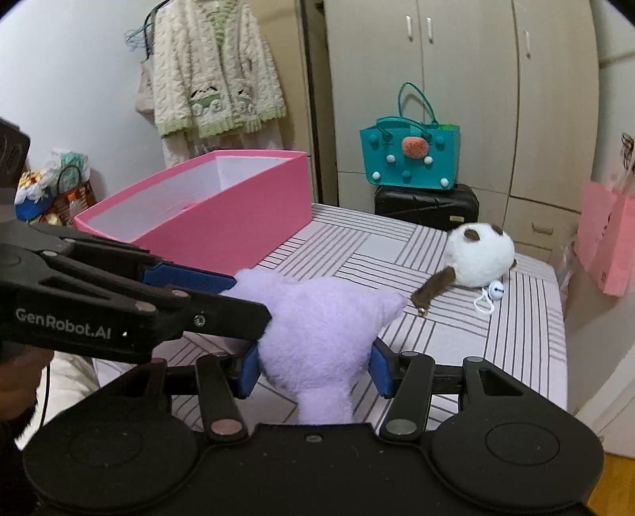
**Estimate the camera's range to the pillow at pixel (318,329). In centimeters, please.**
12.5 centimeters

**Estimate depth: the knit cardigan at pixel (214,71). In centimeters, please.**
85.5 centimeters

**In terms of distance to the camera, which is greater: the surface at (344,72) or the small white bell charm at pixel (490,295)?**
The surface at (344,72)

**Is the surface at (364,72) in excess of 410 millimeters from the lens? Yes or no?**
Yes

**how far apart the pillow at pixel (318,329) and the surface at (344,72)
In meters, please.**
1.116 meters

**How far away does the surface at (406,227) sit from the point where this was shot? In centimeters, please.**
42.5 centimeters

